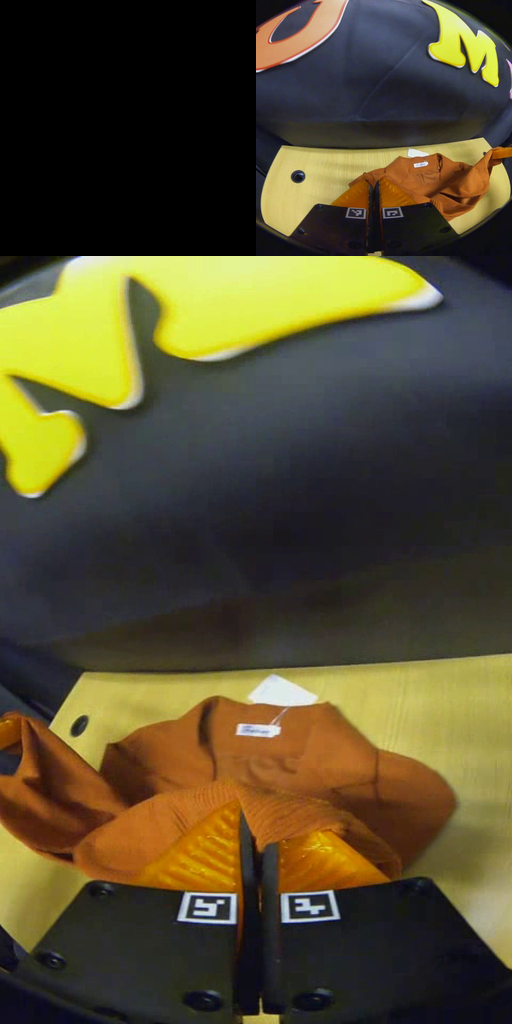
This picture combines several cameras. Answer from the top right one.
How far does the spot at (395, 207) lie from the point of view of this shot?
Estimated at 6.8 cm.
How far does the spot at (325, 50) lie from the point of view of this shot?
Estimated at 11.9 cm.
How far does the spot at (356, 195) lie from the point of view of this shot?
Estimated at 9.0 cm.
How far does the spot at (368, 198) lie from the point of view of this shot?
Estimated at 8.7 cm.
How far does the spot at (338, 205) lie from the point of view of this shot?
Estimated at 7.1 cm.
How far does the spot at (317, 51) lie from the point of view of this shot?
Estimated at 11.7 cm.
